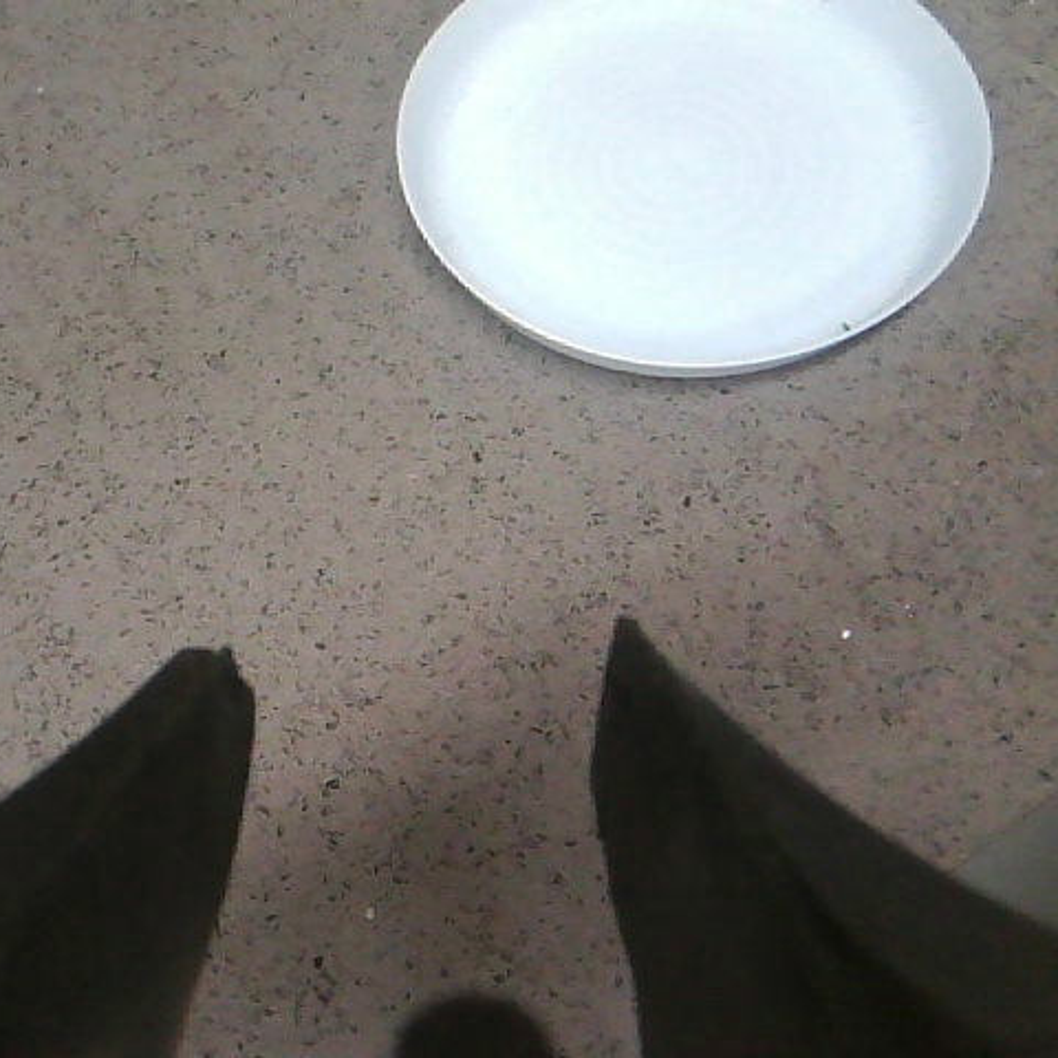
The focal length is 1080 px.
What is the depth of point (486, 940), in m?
0.262
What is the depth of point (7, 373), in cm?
35.0
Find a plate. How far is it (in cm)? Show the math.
Position in the image: (671, 186)
Edge pixels: (404, 187), (986, 187)
Span in the image = 986 - 404 = 582 px
Physical span ≈ 17.7 cm
Distance = focal length * physical span / span in the image = 1080 * 17.7 / 582 = 32.8 cm
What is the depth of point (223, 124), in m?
0.391
